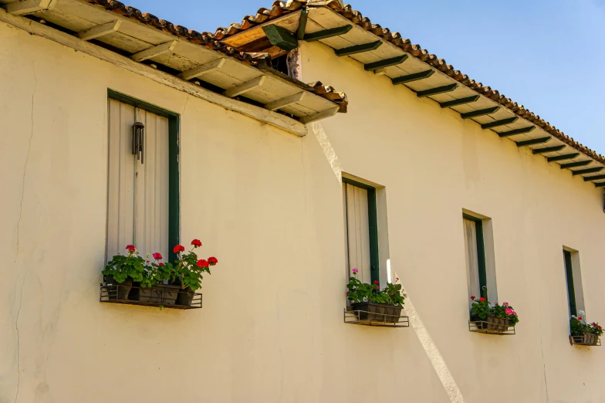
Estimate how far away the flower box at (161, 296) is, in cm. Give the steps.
Opposite edges: (138, 293), (177, 295)
True size ~ 31.7 cm
Size in pixels = sqrt((177 - 138)**2 + (295 - 293)**2) = 39 px
Focal length ~ 820 px
Distance = focal length * true size / size in pixels = 820 * 31.7 / 39 = 666.5 cm
